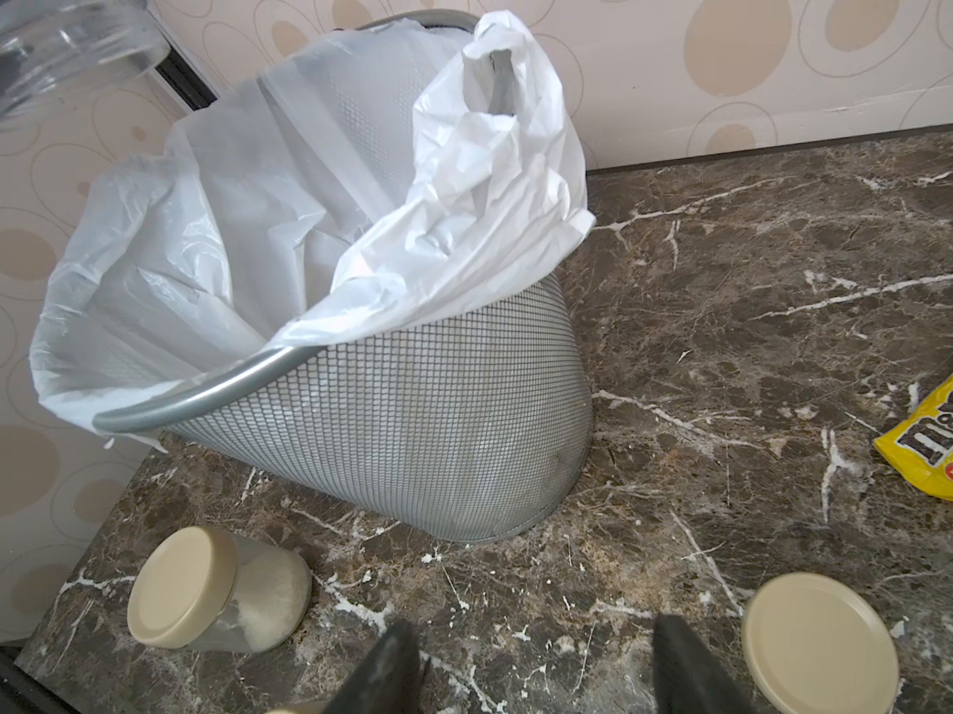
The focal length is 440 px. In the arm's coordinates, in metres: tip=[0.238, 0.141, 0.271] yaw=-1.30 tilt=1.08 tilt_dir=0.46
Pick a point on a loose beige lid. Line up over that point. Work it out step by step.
Loose beige lid: at (821, 652)
Going straight down, the gripper lands at: (664, 686)
Gap right in the image ≈ 0.098 m
Gap up in the image ≈ 0.015 m
Image right, in the arm's axes = (cos(yaw), sin(yaw)) = (cos(-1.30), sin(-1.30)) = (0.267, -0.964)
Image up, in the arm's axes = (-sin(yaw), cos(yaw)) = (0.964, 0.267)
Move = gap right × image right + gap up × image up = 0.098 × (0.267, -0.964) + 0.015 × (0.964, 0.267) = (0.041, -0.090) m
Target = tip + move = (0.238, 0.141) + (0.041, -0.090) = (0.279, 0.051) m
Length of the move = √(0.041² + (-0.090)²) = 0.099 m
Lined up before the move (within 0.02 m)? 0.099 ≥ 0.02, so no
